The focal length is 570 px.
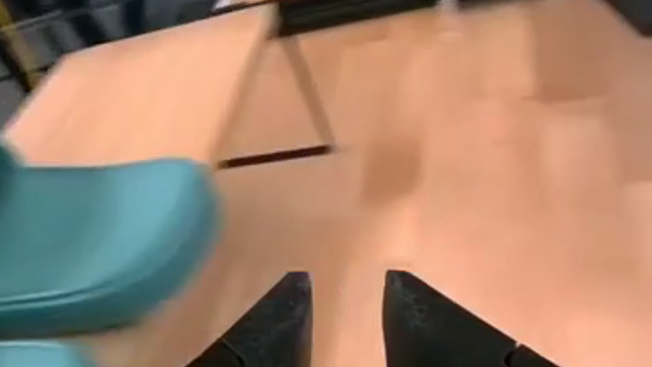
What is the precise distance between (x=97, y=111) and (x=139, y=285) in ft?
0.713

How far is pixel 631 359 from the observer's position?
31.0 centimetres

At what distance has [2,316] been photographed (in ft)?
0.728

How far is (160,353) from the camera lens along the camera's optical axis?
401mm

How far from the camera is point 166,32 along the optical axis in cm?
44.4

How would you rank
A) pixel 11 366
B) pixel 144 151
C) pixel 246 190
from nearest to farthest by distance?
pixel 11 366
pixel 144 151
pixel 246 190

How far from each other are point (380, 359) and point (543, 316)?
100 mm

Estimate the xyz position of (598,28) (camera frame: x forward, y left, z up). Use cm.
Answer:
(53.4, -24.6, 14.0)

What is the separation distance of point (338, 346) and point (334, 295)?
41 mm

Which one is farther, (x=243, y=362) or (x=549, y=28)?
(x=549, y=28)

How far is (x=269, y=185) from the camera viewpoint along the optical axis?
50.6 centimetres

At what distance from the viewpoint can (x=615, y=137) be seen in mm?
430

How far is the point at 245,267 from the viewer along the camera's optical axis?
1.445 ft

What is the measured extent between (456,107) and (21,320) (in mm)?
392

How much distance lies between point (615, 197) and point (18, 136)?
1.357 ft

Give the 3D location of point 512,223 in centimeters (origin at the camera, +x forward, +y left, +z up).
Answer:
(39.8, -12.7, -2.8)

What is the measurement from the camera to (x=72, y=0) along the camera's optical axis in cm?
244.2

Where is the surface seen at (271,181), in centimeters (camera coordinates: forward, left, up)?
(50.9, 4.9, 0.1)

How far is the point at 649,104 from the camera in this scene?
0.444 meters

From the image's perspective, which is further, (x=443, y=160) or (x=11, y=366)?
(x=443, y=160)

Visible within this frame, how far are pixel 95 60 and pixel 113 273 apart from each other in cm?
29.1

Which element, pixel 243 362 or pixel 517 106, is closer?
pixel 243 362

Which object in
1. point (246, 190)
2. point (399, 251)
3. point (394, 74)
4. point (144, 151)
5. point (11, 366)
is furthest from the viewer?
point (394, 74)
